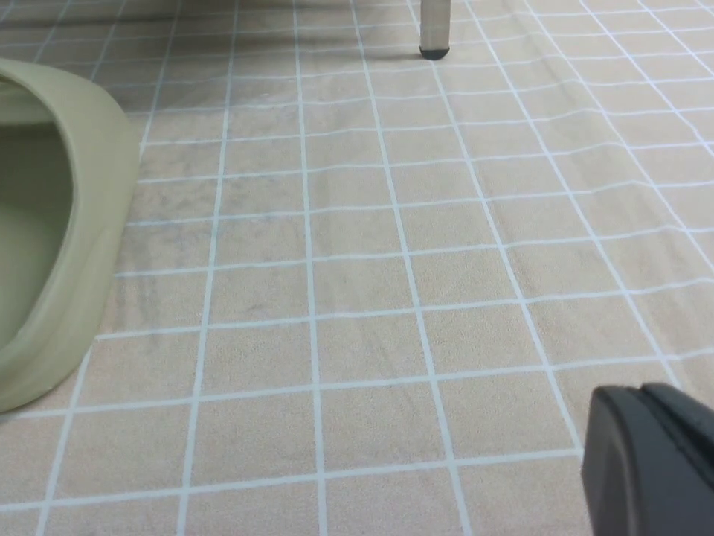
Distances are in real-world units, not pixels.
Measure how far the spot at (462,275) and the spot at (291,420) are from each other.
0.113 m
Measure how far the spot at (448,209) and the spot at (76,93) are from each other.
0.203 m
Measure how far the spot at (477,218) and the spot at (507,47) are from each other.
0.210 m
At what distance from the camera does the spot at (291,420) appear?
0.265 m
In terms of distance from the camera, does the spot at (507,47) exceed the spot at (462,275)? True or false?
True
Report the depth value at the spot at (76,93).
0.354 m
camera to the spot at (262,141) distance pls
0.419 m
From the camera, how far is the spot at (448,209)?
0.364 m
